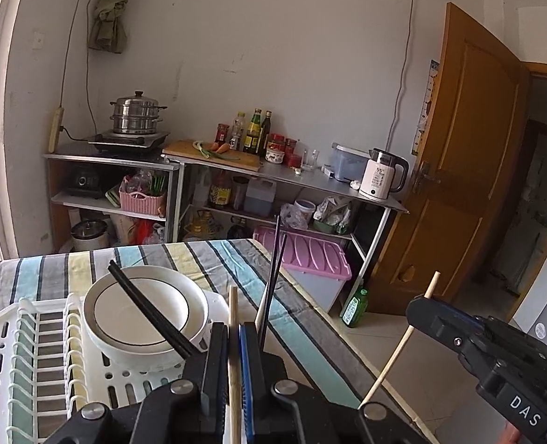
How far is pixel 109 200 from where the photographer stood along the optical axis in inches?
49.00

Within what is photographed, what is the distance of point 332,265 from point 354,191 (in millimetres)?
397

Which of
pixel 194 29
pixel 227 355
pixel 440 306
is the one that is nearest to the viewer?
pixel 227 355

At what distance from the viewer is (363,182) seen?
53.44 inches

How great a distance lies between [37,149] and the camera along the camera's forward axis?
3.294 ft

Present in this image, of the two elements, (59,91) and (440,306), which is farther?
(59,91)

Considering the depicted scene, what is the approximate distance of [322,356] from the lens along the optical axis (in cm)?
40.7

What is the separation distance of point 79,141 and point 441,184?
6.598 ft

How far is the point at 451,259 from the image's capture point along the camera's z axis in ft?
5.336

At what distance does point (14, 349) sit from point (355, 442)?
1.349 ft

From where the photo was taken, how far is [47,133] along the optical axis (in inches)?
41.36

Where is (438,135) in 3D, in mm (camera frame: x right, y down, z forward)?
(876, -470, 1283)

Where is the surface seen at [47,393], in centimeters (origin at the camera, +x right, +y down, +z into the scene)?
(-25.7, 19.3, 20.8)

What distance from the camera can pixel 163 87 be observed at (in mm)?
1464

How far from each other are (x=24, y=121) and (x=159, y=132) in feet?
2.342

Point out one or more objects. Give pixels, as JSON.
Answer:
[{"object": "white bowl", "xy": [141, 312]}, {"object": "white dish rack", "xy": [1, 396]}, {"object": "light wooden chopstick", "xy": [234, 443]}]

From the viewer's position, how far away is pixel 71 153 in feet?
3.705
